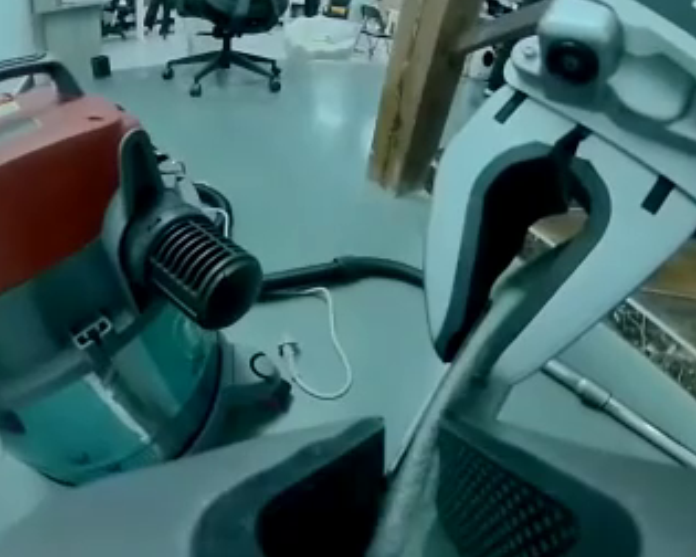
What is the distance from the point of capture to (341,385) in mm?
543

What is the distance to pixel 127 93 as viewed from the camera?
145.3 cm

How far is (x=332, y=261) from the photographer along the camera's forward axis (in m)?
0.72

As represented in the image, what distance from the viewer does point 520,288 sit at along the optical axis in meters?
0.12

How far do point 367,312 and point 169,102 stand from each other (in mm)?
1457

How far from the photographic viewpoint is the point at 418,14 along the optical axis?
26.95 inches

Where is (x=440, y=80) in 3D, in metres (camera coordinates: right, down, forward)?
(0.235, -0.530, 0.776)

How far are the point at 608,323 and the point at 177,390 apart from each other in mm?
920

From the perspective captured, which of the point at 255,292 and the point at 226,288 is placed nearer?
the point at 226,288

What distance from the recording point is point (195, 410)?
1.235ft

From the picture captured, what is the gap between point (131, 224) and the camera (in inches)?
7.28

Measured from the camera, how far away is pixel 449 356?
0.430 ft

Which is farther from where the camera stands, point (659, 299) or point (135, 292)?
point (659, 299)

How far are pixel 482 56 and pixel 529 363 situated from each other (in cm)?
385.8

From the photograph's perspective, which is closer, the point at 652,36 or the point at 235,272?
the point at 652,36

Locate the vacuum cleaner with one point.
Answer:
(32,270)

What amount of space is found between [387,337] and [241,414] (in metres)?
0.29

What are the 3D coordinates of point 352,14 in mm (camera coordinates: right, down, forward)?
(-62, -4190, 4430)
